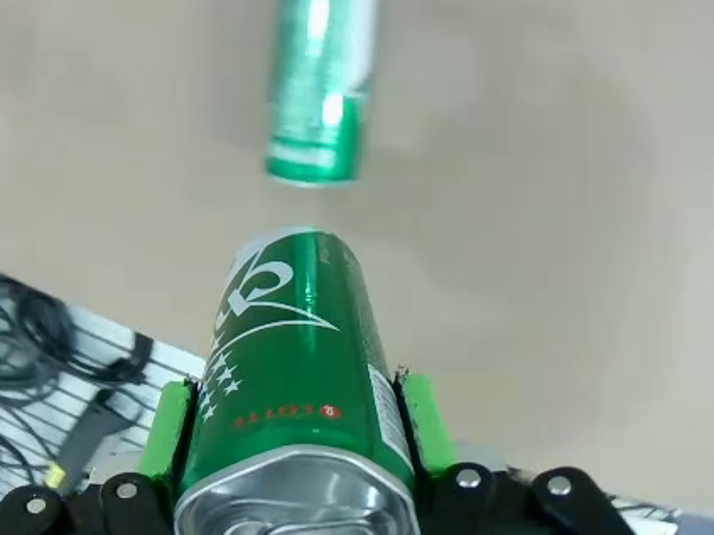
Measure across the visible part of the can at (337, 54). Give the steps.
Actual size ≈ 5.0 cm
Edges: (275, 50), (371, 57)
Size in the image = √((371 − 275)² + (57 − 50)²) = 96 px
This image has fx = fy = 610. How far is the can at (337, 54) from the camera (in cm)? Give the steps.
Distance from the camera = focal length × actual size ÷ size in the image = 610 × 5.0 ÷ 96 = 31.8 cm
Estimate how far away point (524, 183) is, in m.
0.341
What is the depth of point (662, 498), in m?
0.386
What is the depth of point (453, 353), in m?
0.382
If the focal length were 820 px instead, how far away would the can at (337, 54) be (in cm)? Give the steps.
Distance from the camera = focal length × actual size ÷ size in the image = 820 × 5.0 ÷ 96 = 42.7 cm
